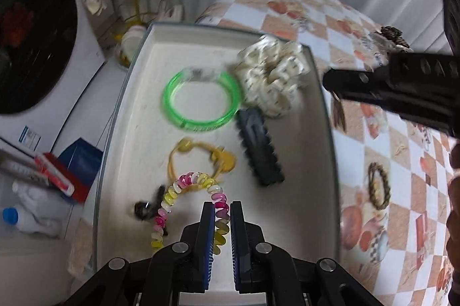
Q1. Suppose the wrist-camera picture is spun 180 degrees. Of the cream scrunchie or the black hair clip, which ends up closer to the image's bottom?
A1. the cream scrunchie

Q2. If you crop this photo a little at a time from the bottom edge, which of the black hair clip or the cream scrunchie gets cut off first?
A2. the black hair clip

